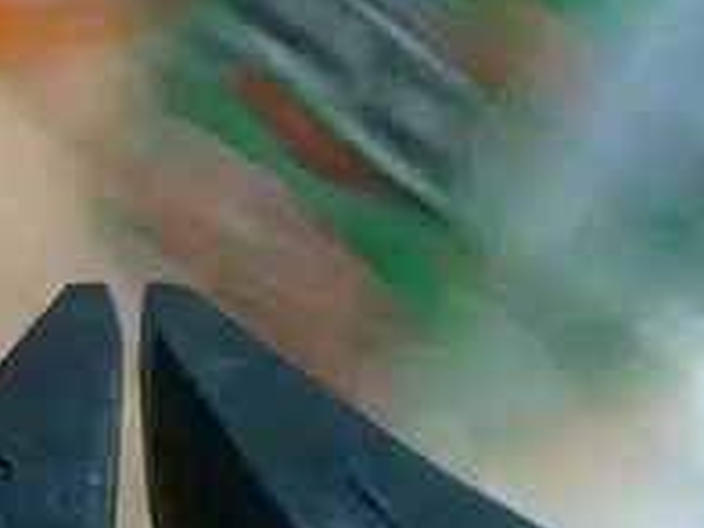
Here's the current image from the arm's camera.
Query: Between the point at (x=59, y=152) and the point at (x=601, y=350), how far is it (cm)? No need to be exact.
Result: about 11cm
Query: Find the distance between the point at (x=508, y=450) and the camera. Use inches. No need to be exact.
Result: about 9in
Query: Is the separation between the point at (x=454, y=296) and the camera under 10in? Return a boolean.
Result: true
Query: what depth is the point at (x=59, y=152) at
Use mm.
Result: about 239mm
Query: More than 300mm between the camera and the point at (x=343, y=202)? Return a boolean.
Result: false
